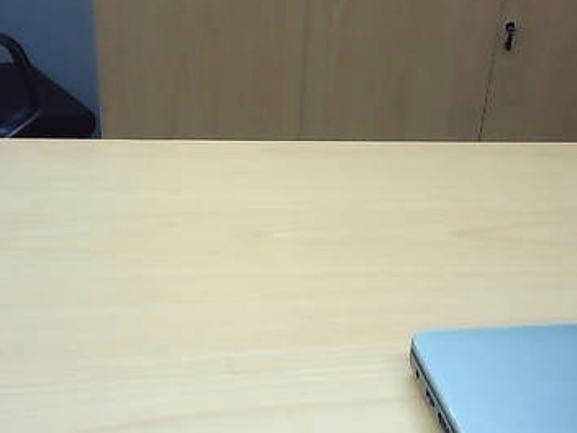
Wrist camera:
Query: Range to the spot at pixel (x=513, y=282)? A rough figure will do. Reply in plain English.
Result: The camera sees the spot at pixel (x=513, y=282) at a depth of 493mm.
Query: What's the depth of the spot at pixel (x=190, y=72) in this frame? A rough figure will do. Reply in plain English.
Result: The camera depth at the spot at pixel (x=190, y=72) is 1891mm.
Query: What distance is the spot at pixel (x=153, y=392) from the camera at? A rough figure will do. Reply in plain English.
Result: The camera sees the spot at pixel (x=153, y=392) at a depth of 372mm.
Query: please estimate depth for the spot at pixel (x=20, y=20)
A rough figure will do. Reply in plain English.
Result: Relative to the camera, the spot at pixel (x=20, y=20) sits at a depth of 2237mm.
Query: Tell me if the spot at pixel (x=236, y=384) is beyond 160mm from the camera.
Result: Yes
Query: Where along the depth axis is the spot at pixel (x=123, y=327), counting from the camera? A rough figure will do. Reply in plain English.
Result: Seen from the camera, the spot at pixel (x=123, y=327) lies at a depth of 424mm.
